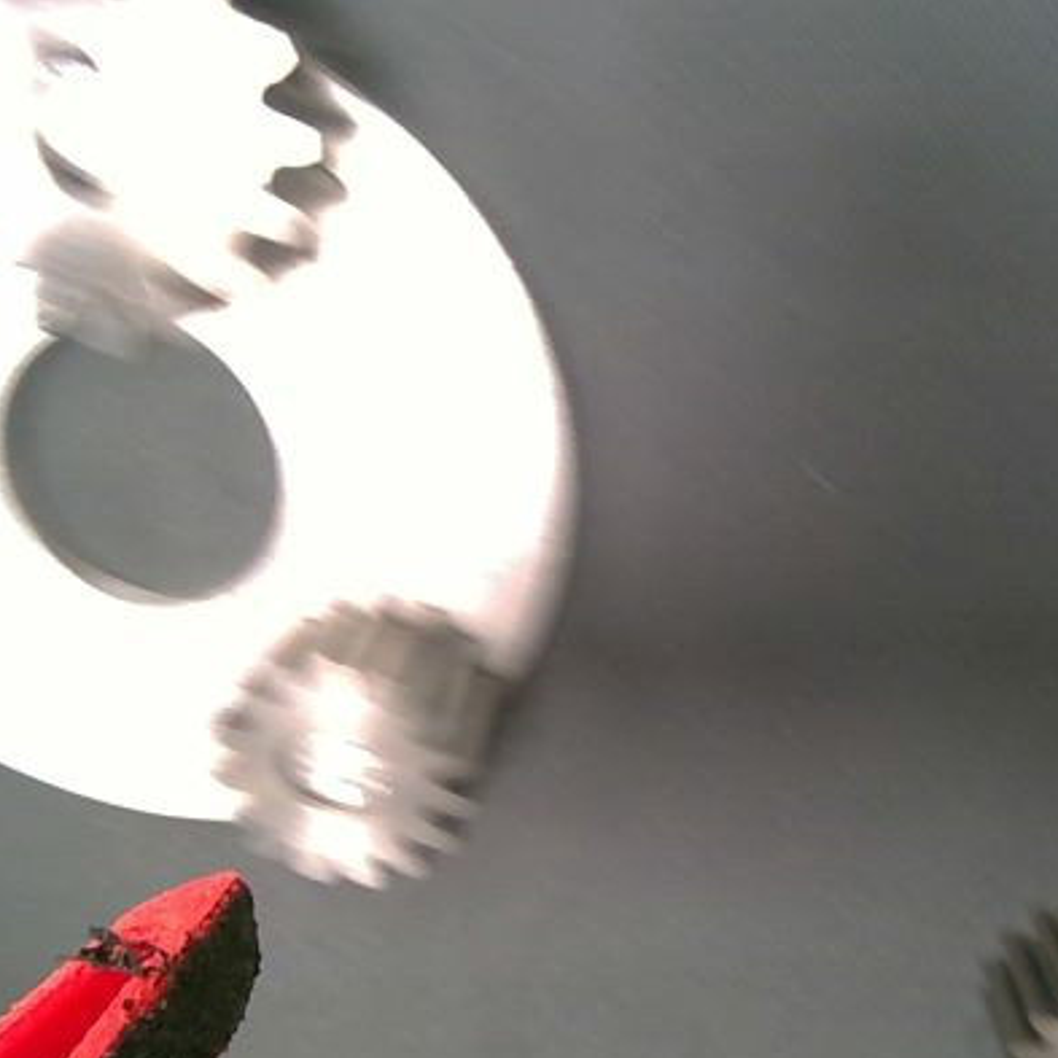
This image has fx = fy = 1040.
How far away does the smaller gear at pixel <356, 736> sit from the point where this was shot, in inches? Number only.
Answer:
6.4
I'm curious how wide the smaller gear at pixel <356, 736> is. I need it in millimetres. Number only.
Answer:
40
